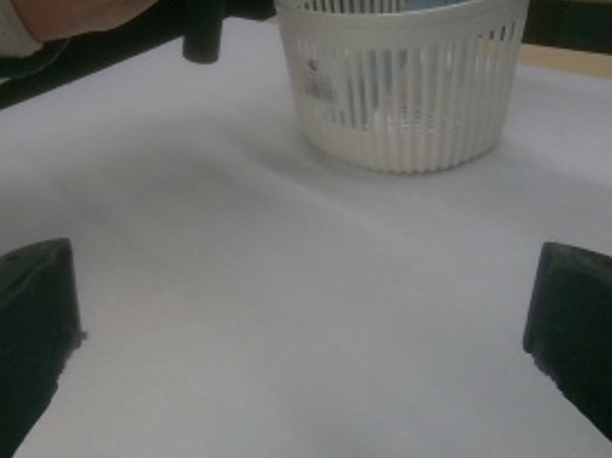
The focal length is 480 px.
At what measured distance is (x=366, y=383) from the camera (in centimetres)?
22.1

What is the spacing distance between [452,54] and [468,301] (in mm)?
153

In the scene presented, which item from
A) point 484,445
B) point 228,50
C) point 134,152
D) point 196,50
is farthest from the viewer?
point 228,50

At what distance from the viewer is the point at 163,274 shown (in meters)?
0.287

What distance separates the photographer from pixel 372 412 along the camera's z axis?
210 millimetres

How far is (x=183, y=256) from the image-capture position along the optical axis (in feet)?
0.976

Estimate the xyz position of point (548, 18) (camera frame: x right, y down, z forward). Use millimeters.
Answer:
(1001, -876, 2110)

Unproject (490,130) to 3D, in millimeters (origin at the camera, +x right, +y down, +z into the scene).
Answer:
(125, -68, 344)

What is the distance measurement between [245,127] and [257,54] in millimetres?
175

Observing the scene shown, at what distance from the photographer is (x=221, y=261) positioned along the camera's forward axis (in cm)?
29.2

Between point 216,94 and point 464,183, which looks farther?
point 216,94

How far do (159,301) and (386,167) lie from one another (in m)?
0.178

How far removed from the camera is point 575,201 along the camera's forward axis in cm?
30.9

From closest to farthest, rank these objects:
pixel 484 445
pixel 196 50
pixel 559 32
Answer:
pixel 484 445
pixel 196 50
pixel 559 32

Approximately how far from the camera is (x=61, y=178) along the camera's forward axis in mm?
385

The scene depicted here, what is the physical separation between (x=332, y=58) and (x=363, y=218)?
10.5 centimetres

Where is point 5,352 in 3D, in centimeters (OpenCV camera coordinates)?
(-4.1, 1.7, 6.1)

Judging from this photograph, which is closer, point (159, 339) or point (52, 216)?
point (159, 339)

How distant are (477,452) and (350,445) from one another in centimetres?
4.8

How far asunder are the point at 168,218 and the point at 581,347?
0.284 meters

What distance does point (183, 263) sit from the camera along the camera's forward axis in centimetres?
29.3

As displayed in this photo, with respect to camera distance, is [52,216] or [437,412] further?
[52,216]

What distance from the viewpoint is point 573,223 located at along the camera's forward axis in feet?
0.962
